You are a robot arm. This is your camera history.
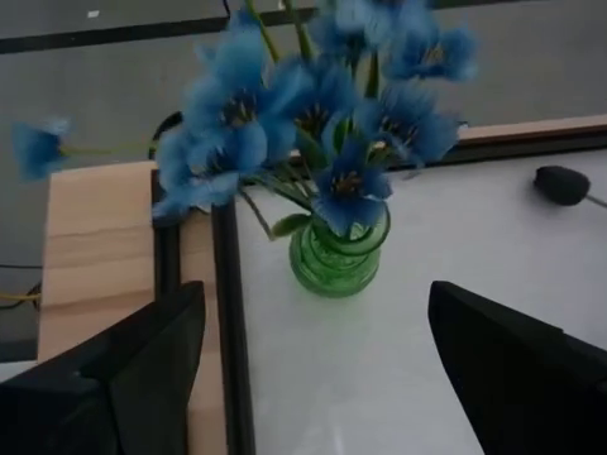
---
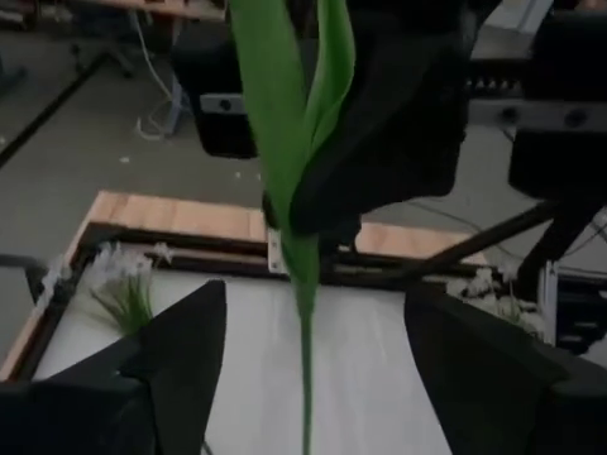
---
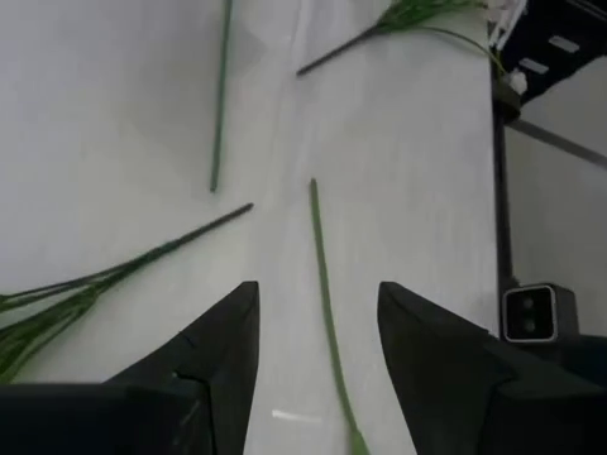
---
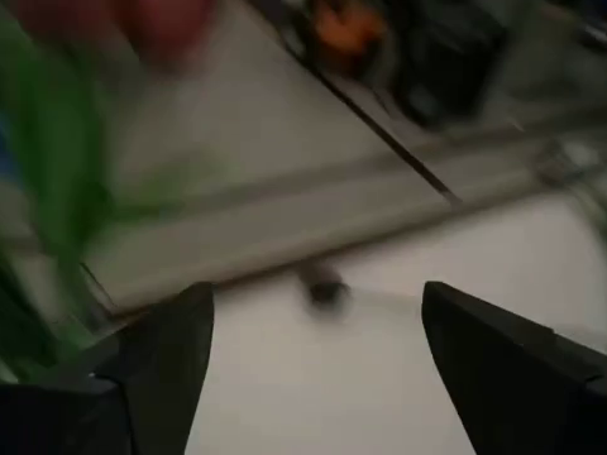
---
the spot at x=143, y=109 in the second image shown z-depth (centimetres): 281.4
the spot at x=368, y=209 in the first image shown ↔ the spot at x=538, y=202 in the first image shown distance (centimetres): 29.4
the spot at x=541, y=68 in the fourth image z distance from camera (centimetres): 329.0
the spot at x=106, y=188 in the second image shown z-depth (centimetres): 207.7
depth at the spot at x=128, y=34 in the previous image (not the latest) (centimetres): 30.3
